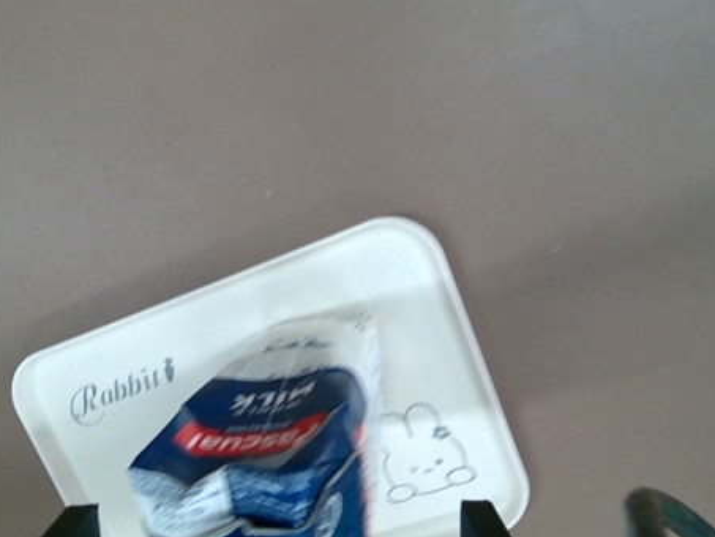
1. If I'm looking through this camera, how far away is the spot at x=352, y=536? Measure in m. Round it.
0.22 m.
2. How far would I have to move to get from the spot at x=352, y=536 to the spot at x=316, y=18 in a straight line? Measure in m. Round it.
0.27 m.
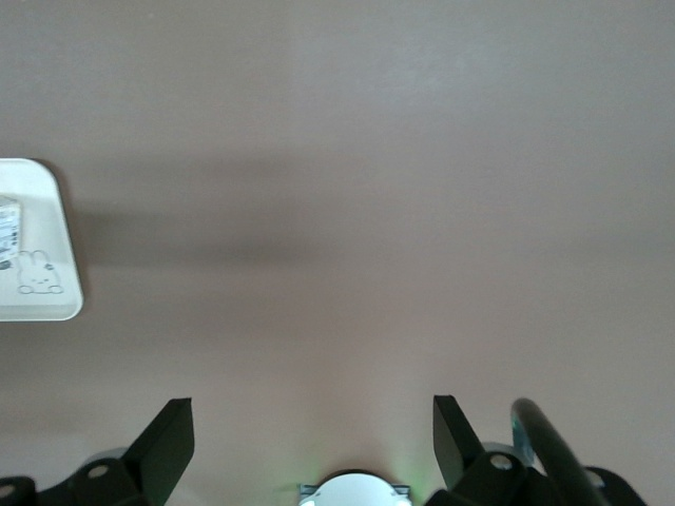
3. If I'm looking through this camera, how far away is the spot at x=326, y=123? Measure in m. Round it.
0.49 m.
4. How far would I have to move to get from the spot at x=177, y=211 to the spot at x=134, y=303 in a straight line? Measure in m. Round it.
0.15 m.
